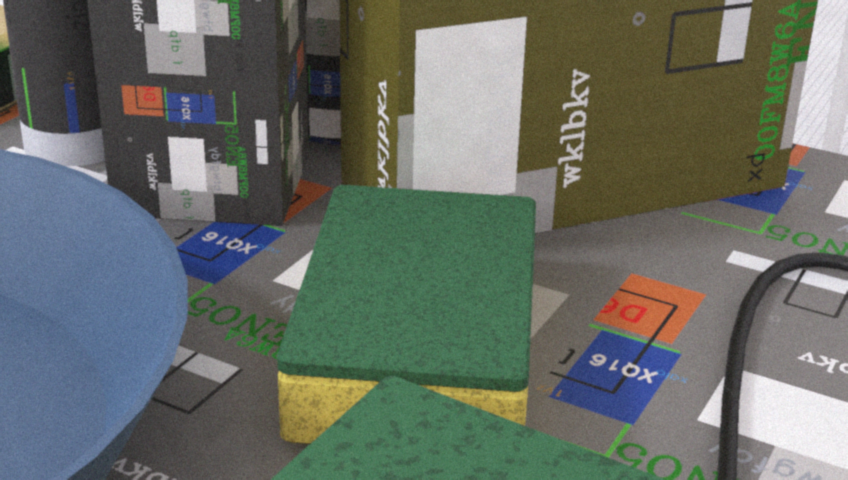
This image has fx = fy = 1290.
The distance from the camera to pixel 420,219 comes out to 44.2 centimeters.
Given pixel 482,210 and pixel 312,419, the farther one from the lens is pixel 482,210.
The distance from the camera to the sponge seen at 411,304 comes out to 39.4 centimeters.
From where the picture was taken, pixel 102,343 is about 40.9 centimeters away.
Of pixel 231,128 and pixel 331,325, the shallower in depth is pixel 331,325.
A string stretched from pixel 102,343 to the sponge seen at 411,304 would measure 10.0 centimeters.
